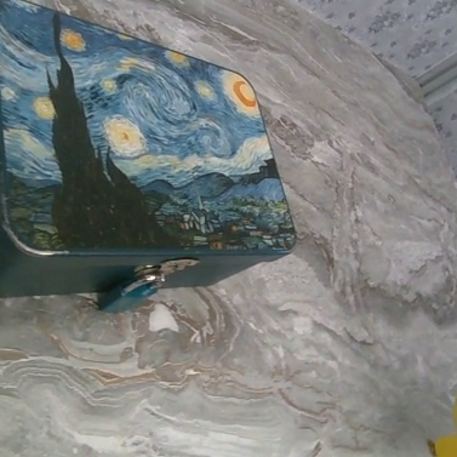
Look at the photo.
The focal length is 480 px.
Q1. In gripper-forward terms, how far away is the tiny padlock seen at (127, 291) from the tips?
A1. around 14.4 cm

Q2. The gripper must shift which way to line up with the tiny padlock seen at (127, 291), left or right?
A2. left

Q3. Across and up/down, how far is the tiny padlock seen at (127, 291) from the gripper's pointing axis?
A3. left 4.7 cm, down 7.4 cm

